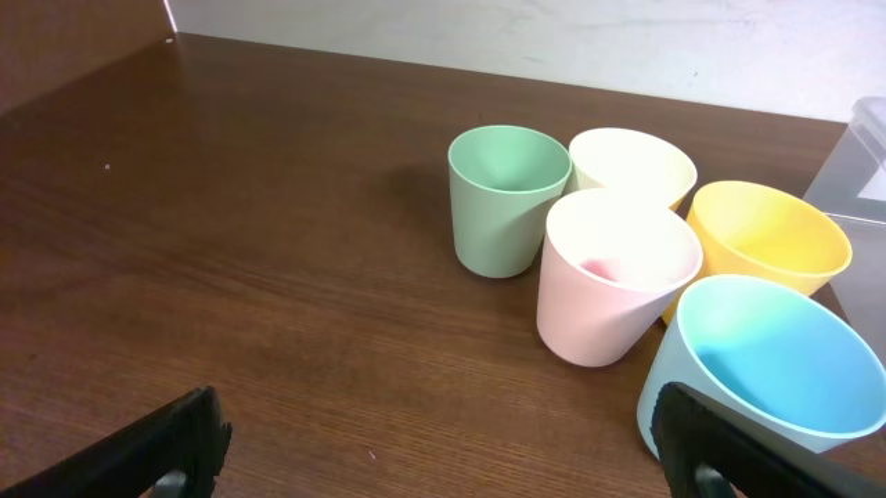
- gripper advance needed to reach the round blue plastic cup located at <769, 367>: 10.1 centimetres
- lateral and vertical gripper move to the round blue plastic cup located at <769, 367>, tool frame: 16.0 centimetres to the right, 7.6 centimetres down
